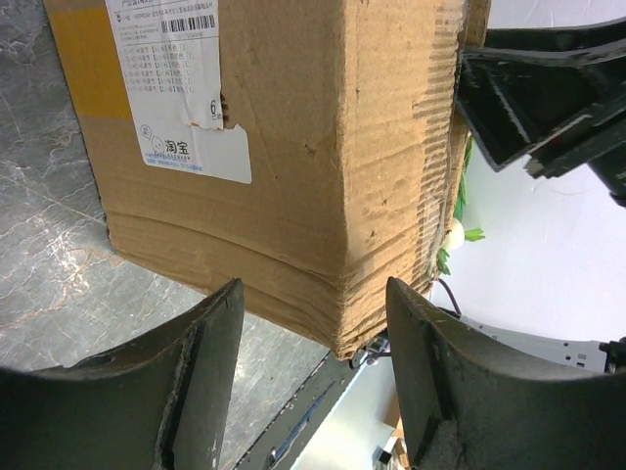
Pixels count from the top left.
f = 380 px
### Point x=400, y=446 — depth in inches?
38.8 in.

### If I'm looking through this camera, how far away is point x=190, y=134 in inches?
6.4 in.

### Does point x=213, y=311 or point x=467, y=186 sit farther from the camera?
Point x=467, y=186.

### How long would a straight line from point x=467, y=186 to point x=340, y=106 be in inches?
29.3 in.

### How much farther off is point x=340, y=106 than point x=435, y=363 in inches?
1.4 in.

